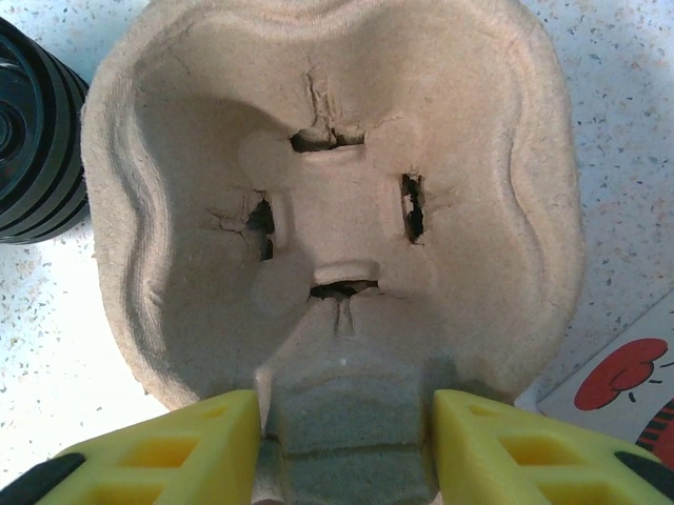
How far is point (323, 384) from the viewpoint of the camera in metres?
0.087

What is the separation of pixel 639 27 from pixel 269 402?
22.2cm

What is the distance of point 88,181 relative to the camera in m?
0.090

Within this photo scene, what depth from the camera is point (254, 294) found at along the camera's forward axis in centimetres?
11.5

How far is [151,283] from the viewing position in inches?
3.55

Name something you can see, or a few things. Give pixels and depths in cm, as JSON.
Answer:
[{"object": "brown pulp cup carrier", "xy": [348, 126], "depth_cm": 12.4}]

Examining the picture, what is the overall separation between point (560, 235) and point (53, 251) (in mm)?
227

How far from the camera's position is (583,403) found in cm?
16.0

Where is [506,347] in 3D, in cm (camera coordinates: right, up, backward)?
(3.6, -2.0, -8.8)

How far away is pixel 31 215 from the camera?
0.535ft

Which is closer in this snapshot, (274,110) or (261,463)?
(261,463)

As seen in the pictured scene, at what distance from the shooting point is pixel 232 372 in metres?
0.096

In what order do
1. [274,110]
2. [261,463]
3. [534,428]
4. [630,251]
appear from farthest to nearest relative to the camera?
[630,251] > [274,110] > [261,463] > [534,428]

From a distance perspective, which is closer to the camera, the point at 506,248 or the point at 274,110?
the point at 506,248

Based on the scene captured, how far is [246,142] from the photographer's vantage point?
12.1cm

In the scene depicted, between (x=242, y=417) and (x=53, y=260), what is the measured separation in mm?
182

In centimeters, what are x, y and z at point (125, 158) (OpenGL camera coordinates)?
(-4.7, 2.2, -9.0)

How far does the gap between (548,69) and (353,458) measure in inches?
3.51
